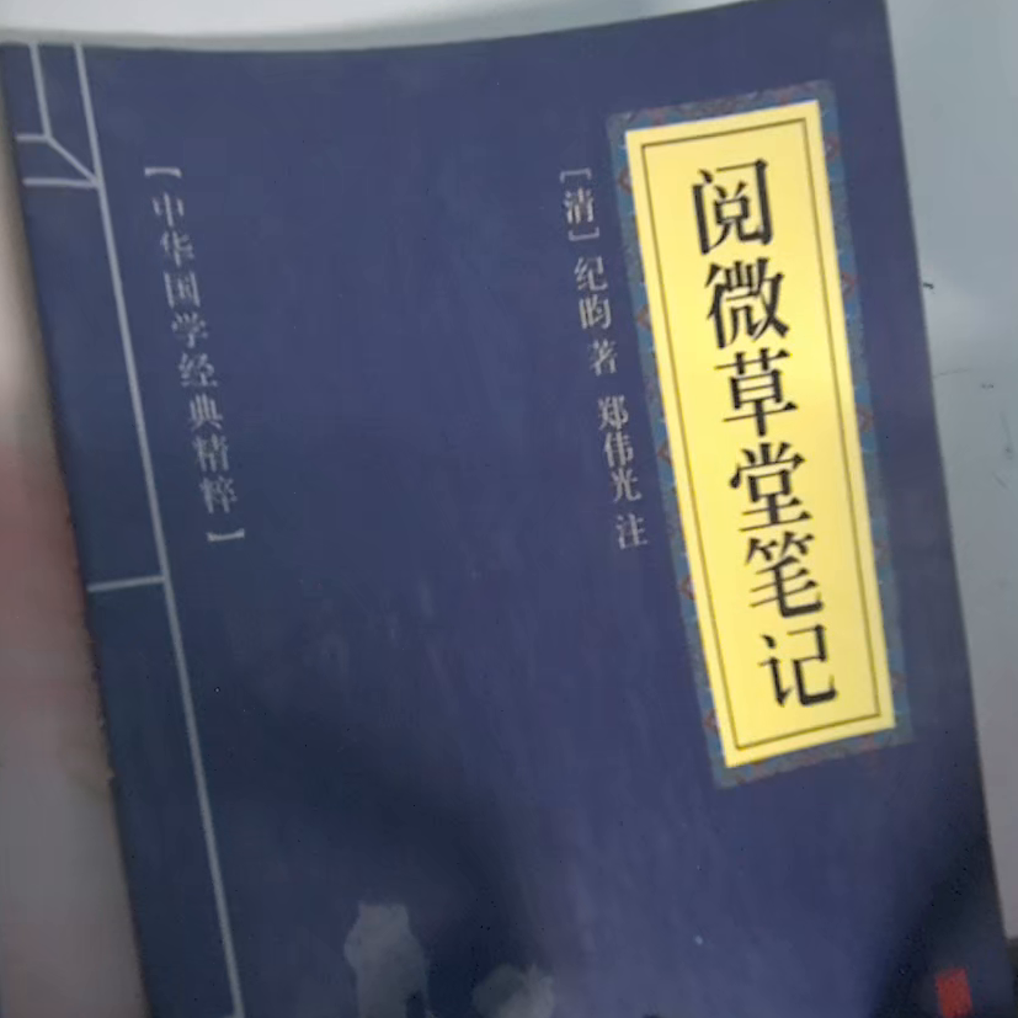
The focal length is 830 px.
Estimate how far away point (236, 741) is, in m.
0.103
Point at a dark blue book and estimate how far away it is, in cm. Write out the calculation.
Position in the image: (481, 318)
Edges: (103, 698), (955, 589)
Size in pixels = √((955 − 103)² + (698 − 589)²) = 859 px
Actual size ≈ 12.5 cm
Depth = focal length × actual size ÷ size in pixels = 830 × 12.5 ÷ 859 = 12.1 cm
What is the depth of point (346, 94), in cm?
11.9
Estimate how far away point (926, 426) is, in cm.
12.7
